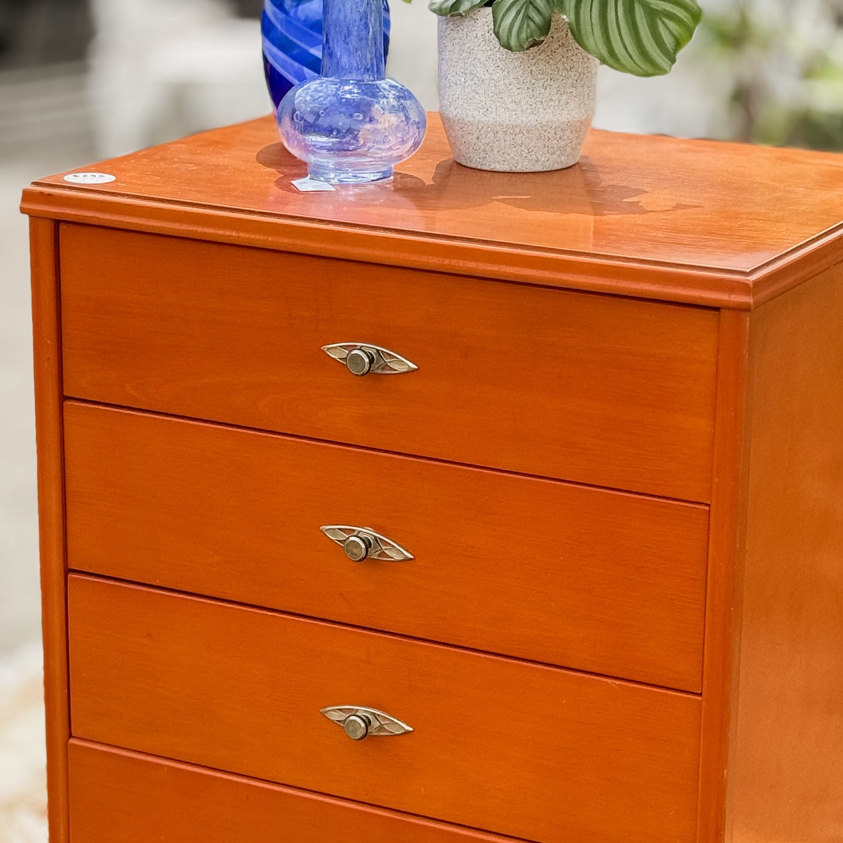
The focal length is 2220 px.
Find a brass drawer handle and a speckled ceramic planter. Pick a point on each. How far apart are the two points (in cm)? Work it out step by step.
Brass drawer handle: pixel (368, 358), depth: about 169.1 cm
Speckled ceramic planter: pixel (513, 97), depth: about 184.5 cm
Gap in the image plane: about 25.0 cm
Depth gap = 184.5 - 169.1 = 15.4 cm
Straight-line distance = sqrt(gap in the image plane^2 + depth gap^2) = sqrt(25.0^2 + 15.4^2) = 29.4 cm
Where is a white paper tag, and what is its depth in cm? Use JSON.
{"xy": [90, 178], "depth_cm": 181.2}
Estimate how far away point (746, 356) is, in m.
1.57
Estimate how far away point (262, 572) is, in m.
1.78
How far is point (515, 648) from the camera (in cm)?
171.0
